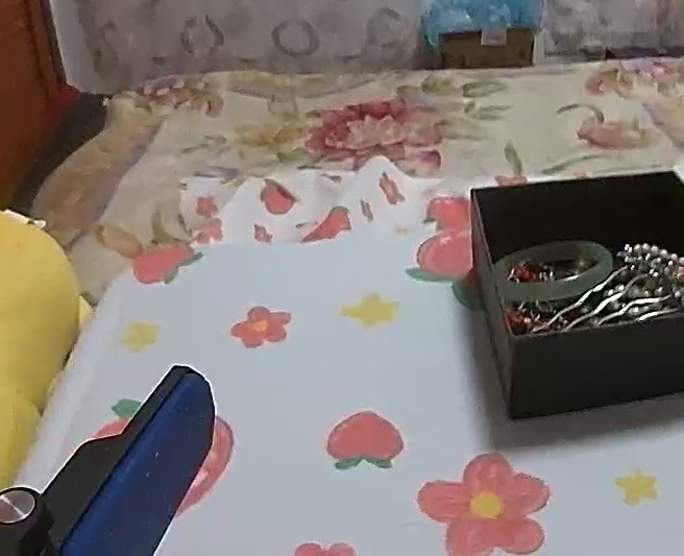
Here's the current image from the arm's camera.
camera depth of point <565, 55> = 80.7 inches
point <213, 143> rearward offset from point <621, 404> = 36.7 inches
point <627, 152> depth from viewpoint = 41.3 inches
